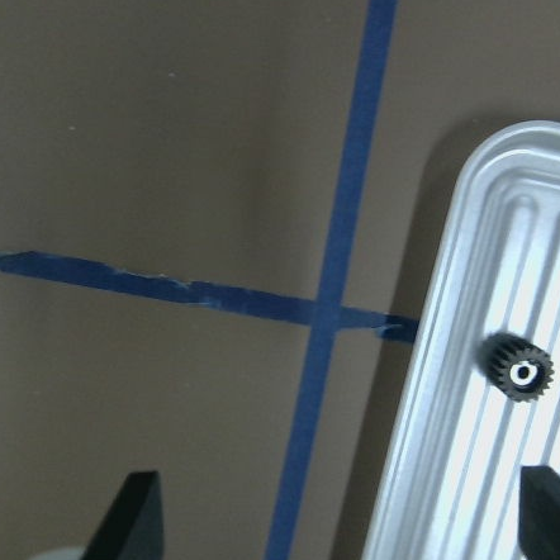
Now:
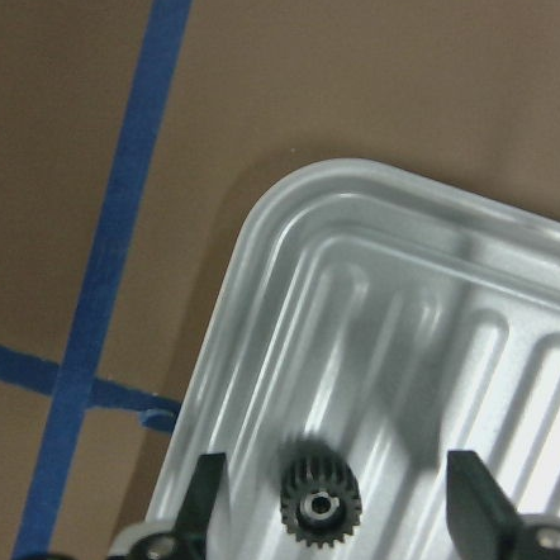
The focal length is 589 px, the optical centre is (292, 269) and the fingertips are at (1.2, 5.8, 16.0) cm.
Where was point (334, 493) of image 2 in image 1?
[535, 361]
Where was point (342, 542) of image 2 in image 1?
[543, 395]
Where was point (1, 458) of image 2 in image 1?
[275, 377]
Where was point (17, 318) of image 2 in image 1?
[280, 271]
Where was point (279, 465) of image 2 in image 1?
[485, 352]
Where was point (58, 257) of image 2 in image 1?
[308, 221]
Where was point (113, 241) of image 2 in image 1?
[348, 203]
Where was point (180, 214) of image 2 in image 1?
[397, 177]
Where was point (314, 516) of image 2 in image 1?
[521, 381]
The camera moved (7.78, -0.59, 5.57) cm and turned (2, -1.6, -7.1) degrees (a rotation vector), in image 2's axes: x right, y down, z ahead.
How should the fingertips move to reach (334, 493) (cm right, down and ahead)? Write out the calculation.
Match in image 1: (535, 361)
Lens distortion: small
Without the rotation = (535, 361) rotated by (-2, 1.6, 7.1) degrees = (541, 414)
Parallax in x = 541 - 334 = 207 px
Pixels from centre = 541 - 292 = 249 px
Depth = (focal length * move right - pixels from centre * move ahead) / parallax = (589 * 7.78 - 249 * 5.57) / 207 = (4582.42 - 1386.93) / 207 = 3195.49 / 207 = 15.4 cm
Right of the camera = (x - centre x) * depth / focal length = (334 - 292) * 15.4 / 589 = 1.1 cm
Down from the camera = (y - centre y) * depth / focal length = (493 - 269) * 15.4 / 589 = 5.9 cm
From the fingertips = (right, down, depth) - fingertips = (1.1, 5.9, 15.4) - (1.2, 5.8, 16.0) = (-0.1, 0.1, -0.6) cm
Between the fingers? yes
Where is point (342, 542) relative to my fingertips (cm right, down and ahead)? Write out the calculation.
Match in image 1: (543, 395)
Lens distortion: small
Without the rotation = (543, 395) rotated by (-2, 1.6, 7.1) degrees = (546, 450)
Parallax in x = 546 - 342 = 204 px
Pixels from centre = 546 - 292 = 254 px
Depth = (focal length * move right - pixels from centre * move ahead) / parallax = (589 * 7.78 - 254 * 5.57) / 204 = (4582.42 - 1414.78) / 204 = 3167.64 / 204 = 15.5 cm
Right of the camera = (x - centre x) * depth / focal length = (342 - 292) * 15.5 / 589 = 1.3 cm
Down from the camera = (y - centre y) * depth / focal length = (542 - 269) * 15.5 / 589 = 7.2 cm
From the fingertips = (right, down, depth) - fingertips = (1.3, 7.2, 15.5) - (1.2, 5.8, 16.0) = (0.1, 1.4, -0.5) cm
Between the fingers? maybe
